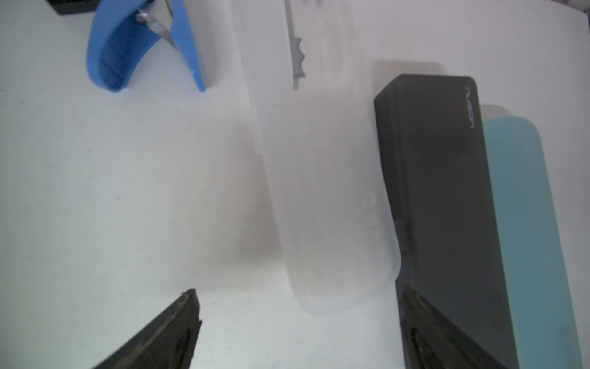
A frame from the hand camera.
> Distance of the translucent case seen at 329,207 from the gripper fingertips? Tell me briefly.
0.06 m from the fingertips.
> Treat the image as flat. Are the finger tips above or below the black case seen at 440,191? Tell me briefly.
In the image, the finger tips are below the black case seen at 440,191.
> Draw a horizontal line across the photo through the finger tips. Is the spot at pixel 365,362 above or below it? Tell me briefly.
In the photo, the spot at pixel 365,362 is below the finger tips.
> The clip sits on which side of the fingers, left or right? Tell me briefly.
The clip? left.
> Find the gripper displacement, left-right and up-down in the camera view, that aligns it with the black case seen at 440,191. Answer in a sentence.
That's 0.09 m to the right and 0.02 m up.
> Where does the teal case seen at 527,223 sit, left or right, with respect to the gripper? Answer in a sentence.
I'd say right.
